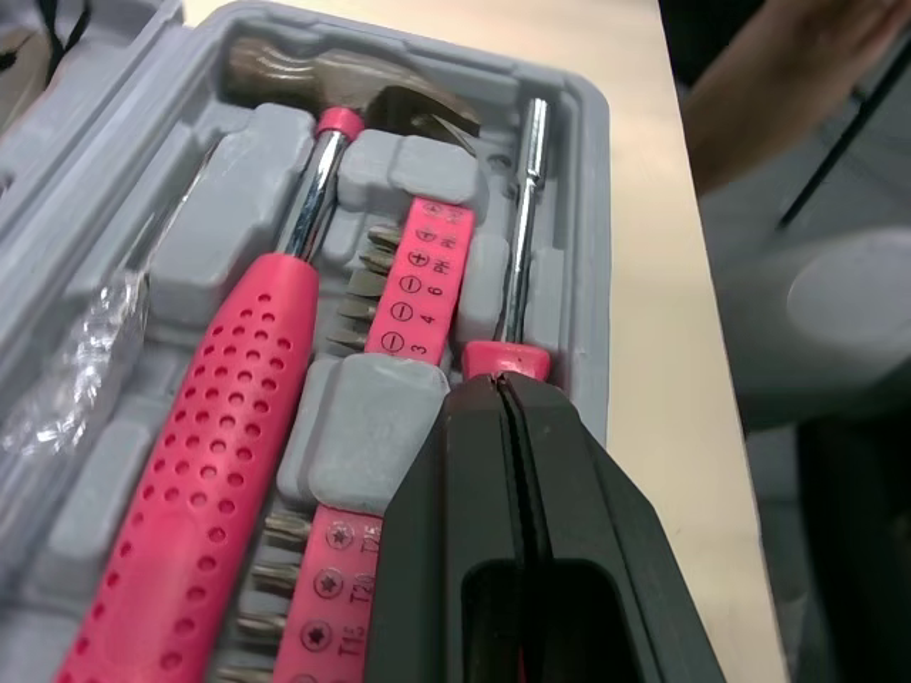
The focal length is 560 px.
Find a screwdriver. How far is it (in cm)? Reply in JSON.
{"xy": [153, 619], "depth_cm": 8.2}
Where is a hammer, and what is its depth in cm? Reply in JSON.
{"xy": [359, 91], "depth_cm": 15.2}
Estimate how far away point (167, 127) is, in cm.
13.6
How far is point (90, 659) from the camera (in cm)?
8.0
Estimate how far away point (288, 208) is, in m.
0.129
